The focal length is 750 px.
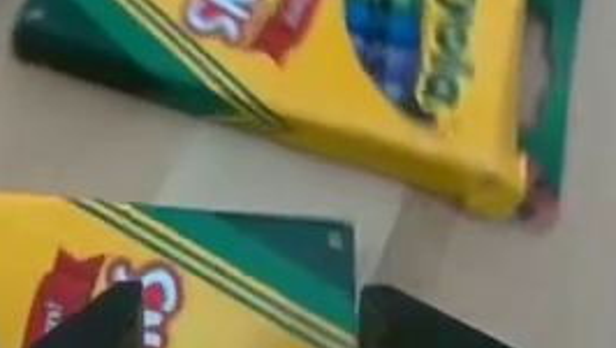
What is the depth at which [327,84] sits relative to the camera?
0.490 feet

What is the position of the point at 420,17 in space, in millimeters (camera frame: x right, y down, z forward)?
(22, -32, 160)

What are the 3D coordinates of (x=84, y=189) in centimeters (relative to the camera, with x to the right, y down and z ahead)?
(-4.3, 0.3, 14.0)

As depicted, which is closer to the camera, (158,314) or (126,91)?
(158,314)

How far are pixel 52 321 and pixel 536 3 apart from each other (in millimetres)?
128

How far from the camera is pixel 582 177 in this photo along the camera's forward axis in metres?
0.17

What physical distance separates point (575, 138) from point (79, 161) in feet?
0.34

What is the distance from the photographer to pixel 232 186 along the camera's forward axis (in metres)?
0.15

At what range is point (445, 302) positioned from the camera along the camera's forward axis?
0.15m

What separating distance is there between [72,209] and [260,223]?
34 millimetres

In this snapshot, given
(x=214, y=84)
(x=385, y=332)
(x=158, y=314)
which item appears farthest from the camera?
(x=214, y=84)

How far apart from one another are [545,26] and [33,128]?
0.380ft

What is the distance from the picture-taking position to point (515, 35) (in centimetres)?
16.5

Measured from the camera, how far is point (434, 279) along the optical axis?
5.94 inches

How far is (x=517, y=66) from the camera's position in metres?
0.17

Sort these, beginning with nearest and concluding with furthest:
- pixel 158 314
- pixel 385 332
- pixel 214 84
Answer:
pixel 385 332, pixel 158 314, pixel 214 84

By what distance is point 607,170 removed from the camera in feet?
0.56

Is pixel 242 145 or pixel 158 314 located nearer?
pixel 158 314

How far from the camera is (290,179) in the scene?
0.15m

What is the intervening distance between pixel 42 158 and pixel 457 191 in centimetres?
8.2

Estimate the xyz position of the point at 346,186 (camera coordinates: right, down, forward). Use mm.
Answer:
(7, 3, 154)

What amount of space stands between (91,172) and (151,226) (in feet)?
0.07

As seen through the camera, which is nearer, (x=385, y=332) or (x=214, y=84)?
(x=385, y=332)
